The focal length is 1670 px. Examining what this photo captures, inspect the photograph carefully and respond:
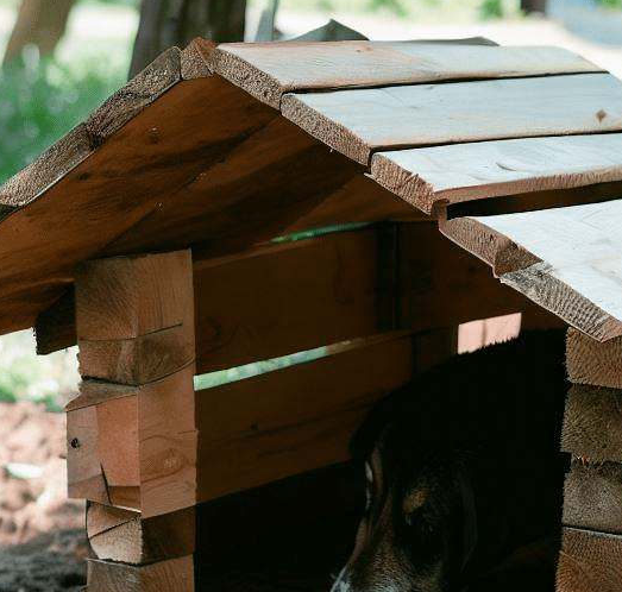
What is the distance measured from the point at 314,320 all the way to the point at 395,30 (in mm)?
17021

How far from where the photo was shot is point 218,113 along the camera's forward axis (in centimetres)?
322

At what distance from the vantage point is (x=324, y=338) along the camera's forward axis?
458cm

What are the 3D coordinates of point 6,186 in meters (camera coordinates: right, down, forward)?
(-0.58, -0.21, 3.25)

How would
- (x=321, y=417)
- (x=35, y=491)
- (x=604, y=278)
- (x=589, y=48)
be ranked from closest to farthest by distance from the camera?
(x=604, y=278) < (x=321, y=417) < (x=35, y=491) < (x=589, y=48)

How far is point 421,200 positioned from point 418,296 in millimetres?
1995

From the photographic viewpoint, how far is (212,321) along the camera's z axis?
415 cm

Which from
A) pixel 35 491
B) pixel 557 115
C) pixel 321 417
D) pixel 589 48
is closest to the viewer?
pixel 557 115

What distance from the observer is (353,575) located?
12.1ft

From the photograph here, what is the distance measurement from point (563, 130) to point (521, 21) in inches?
738

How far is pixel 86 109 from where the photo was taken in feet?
36.1

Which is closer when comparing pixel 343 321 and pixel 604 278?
pixel 604 278

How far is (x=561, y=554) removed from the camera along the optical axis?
299 cm

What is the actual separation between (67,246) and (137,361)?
280 millimetres

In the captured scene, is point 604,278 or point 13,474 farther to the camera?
point 13,474

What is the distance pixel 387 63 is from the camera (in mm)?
3434

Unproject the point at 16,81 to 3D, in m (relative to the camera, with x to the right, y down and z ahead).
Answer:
(-2.22, -1.62, 12.85)

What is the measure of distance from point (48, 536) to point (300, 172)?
1.92 m

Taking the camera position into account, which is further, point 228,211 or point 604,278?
point 228,211

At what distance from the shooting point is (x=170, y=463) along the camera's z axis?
3601 millimetres

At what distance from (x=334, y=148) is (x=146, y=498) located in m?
1.00

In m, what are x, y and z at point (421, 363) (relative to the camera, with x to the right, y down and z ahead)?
(0.33, 0.20, 4.90)

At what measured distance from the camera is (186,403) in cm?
363
